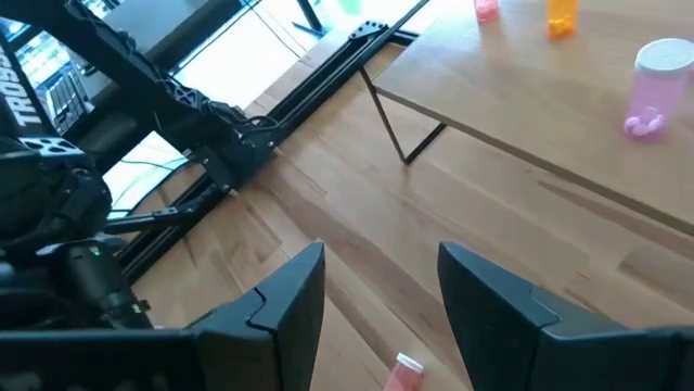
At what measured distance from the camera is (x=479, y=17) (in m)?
0.372

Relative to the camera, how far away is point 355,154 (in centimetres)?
55.3

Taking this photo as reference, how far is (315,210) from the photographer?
52.3 centimetres

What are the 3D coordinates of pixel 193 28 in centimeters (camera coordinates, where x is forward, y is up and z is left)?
(81.4, 39.0, 37.6)

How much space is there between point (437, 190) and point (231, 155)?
358 millimetres

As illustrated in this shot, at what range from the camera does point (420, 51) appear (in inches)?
15.21

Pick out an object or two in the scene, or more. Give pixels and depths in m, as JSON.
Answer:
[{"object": "shelf", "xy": [542, 98], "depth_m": 0.289}]

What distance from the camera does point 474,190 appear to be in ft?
1.432

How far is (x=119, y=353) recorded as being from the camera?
0.114 ft

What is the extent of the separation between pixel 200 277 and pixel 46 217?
0.315 metres

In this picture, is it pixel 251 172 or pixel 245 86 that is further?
pixel 245 86

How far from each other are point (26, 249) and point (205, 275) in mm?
320

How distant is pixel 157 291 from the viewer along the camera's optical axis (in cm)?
56.1

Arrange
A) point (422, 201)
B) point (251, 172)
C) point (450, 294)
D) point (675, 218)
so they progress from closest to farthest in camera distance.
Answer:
point (450, 294) → point (675, 218) → point (422, 201) → point (251, 172)

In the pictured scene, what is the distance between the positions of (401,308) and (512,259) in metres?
0.131

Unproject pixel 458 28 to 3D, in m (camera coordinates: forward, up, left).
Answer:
(0.381, 0.182, -0.113)

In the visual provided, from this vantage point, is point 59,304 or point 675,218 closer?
point 675,218

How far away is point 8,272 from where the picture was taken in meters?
0.216
